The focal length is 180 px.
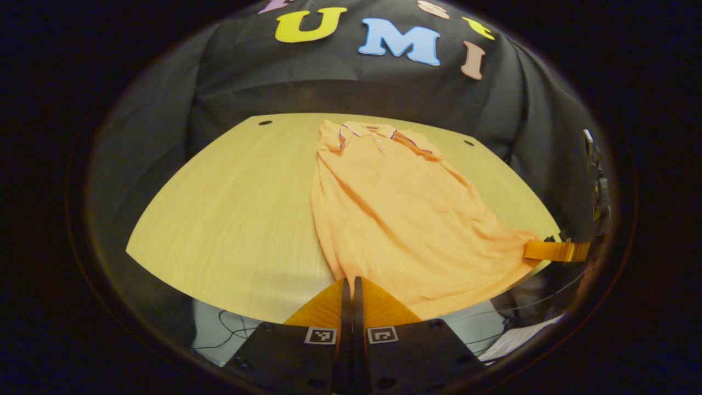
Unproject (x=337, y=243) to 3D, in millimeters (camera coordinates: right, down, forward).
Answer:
(-16, 60, 212)

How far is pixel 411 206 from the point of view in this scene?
284 millimetres

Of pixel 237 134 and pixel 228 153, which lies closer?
pixel 228 153

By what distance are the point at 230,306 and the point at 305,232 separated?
15.8cm

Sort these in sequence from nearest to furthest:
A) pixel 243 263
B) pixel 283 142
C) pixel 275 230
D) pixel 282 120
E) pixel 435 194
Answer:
pixel 243 263
pixel 275 230
pixel 435 194
pixel 283 142
pixel 282 120

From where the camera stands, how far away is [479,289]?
16.0 cm

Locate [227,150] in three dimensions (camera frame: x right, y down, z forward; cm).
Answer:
(-37.8, -17.7, 42.2)

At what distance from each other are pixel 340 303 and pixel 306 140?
0.486m

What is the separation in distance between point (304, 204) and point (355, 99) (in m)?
0.683

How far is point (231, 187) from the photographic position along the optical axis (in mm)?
294

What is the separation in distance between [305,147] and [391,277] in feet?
1.319

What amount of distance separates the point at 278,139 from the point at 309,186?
0.296 metres

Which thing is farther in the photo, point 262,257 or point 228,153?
point 228,153

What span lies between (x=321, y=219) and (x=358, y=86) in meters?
0.734

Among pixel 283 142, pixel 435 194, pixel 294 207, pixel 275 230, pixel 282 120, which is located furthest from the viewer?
pixel 282 120

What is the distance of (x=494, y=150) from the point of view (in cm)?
78.6

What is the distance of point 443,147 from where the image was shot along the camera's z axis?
1.724 ft

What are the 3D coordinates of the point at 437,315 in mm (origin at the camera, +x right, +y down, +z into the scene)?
(96, 144, 136)

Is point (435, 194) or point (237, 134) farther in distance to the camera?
point (237, 134)

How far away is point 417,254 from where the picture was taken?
0.688 ft

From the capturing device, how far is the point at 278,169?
0.348 metres

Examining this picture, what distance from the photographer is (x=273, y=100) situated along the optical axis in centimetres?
66.9

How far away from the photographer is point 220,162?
368mm
